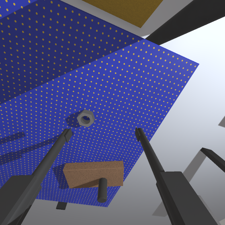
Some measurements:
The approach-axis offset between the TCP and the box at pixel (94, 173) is 5 centimetres.
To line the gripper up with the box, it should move 4 centimetres to the left and 18 centimetres down.
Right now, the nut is 8 centimetres from the gripper tips.
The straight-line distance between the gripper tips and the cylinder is 20 centimetres.
